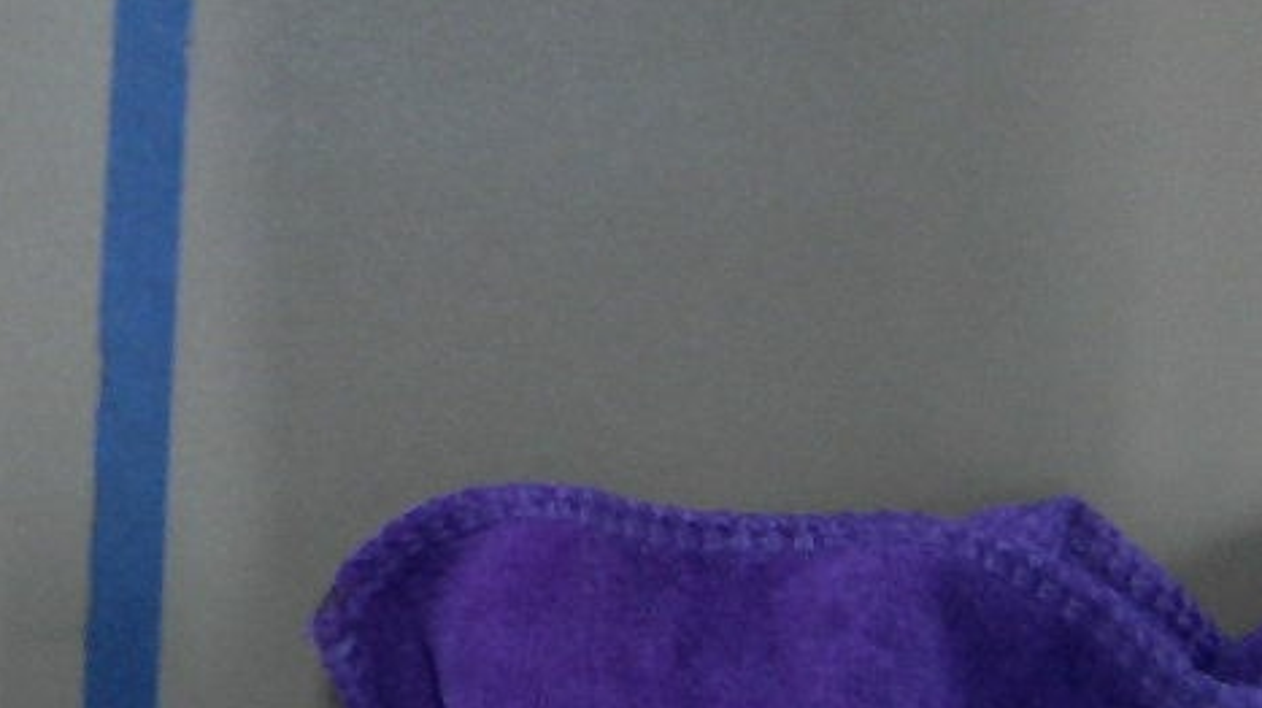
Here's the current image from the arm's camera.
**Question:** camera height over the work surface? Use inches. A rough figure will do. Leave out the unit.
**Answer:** 7

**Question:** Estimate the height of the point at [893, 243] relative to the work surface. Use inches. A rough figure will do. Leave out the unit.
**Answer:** 0

